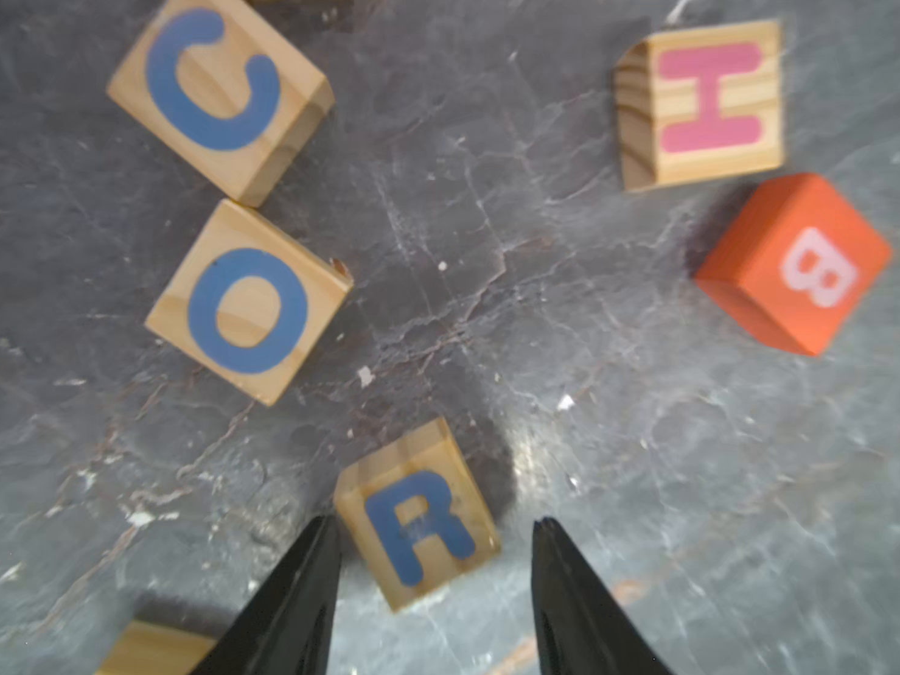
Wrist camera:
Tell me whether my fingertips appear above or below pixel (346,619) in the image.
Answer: above
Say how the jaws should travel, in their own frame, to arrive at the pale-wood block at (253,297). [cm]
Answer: 3.6 left, 5.3 up, 1.3 forward
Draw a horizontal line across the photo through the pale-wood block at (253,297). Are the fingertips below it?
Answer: yes
